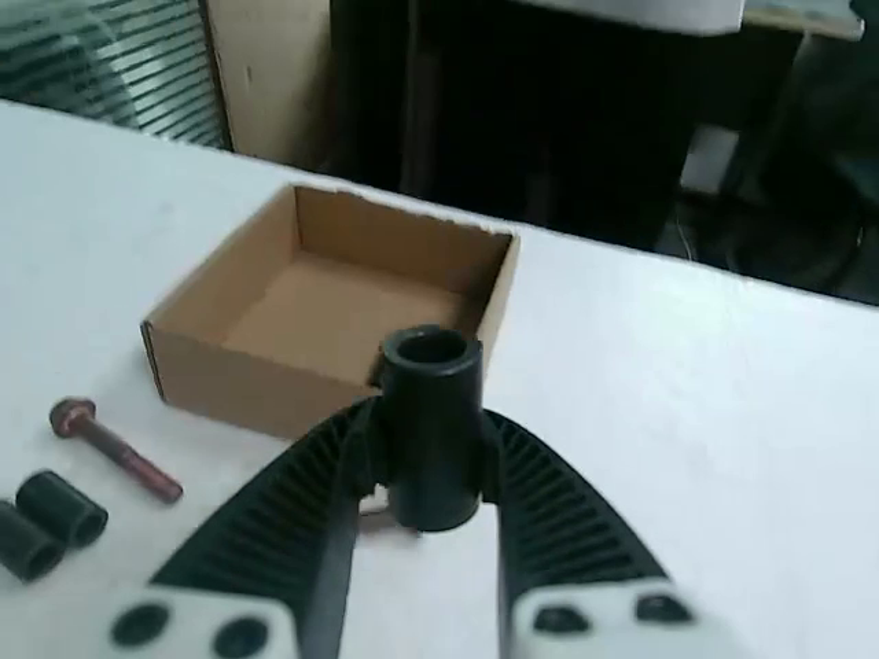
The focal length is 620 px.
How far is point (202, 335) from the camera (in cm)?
32.9
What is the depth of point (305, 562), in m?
0.087
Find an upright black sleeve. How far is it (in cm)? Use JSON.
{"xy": [431, 413], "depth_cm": 12.1}
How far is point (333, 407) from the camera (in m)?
0.282
